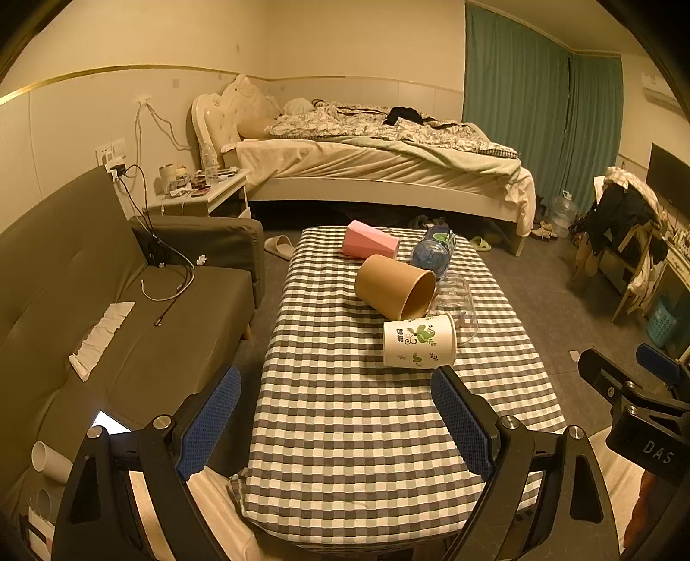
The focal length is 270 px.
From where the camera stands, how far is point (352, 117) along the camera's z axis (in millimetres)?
1734

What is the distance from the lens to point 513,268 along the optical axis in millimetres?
1434

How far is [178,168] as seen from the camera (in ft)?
3.549

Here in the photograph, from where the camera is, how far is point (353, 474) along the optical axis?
0.705 feet

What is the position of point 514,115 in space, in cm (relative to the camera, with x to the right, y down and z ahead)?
(208.3, -210.3, 203.0)

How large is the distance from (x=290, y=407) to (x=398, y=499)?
6.00 inches

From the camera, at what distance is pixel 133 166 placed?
2.631ft

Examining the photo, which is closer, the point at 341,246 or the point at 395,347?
the point at 395,347

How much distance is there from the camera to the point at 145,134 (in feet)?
2.663

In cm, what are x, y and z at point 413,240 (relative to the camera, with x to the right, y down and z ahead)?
(17.0, -12.3, 56.0)

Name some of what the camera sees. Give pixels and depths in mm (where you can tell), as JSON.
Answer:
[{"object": "blue plastic bottle", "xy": [431, 253], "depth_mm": 433}, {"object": "clear plastic cup", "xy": [455, 298]}, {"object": "pink cup", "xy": [370, 245], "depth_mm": 463}, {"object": "grey sofa", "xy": [183, 341], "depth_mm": 591}, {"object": "checked table", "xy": [345, 432], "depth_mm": 251}, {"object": "bed", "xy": [380, 164], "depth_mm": 1307}]

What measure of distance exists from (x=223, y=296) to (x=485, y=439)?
2.503 ft

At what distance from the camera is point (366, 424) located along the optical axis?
0.846 ft

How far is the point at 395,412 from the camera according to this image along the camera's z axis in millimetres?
268

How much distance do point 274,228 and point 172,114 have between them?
99.0 cm

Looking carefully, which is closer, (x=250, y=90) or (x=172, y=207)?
(x=172, y=207)

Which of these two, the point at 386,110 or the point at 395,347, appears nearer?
the point at 395,347

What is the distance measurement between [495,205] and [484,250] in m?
0.329
